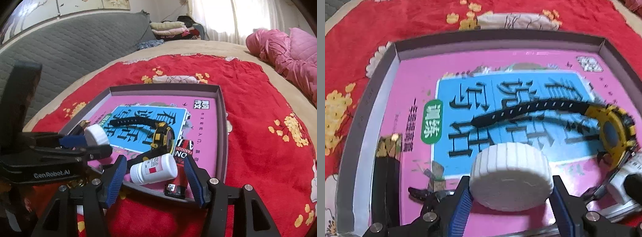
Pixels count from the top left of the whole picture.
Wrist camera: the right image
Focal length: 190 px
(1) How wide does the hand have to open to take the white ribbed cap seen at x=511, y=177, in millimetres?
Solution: My estimate is 46mm.
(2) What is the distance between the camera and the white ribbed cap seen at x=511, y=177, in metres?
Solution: About 0.097m from the camera.
